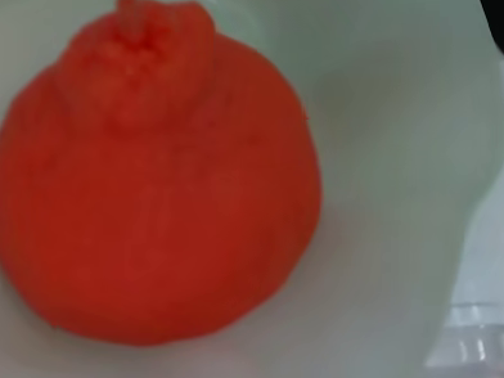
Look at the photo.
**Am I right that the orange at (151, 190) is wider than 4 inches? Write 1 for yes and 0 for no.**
0

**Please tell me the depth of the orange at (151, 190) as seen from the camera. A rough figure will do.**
7 inches.

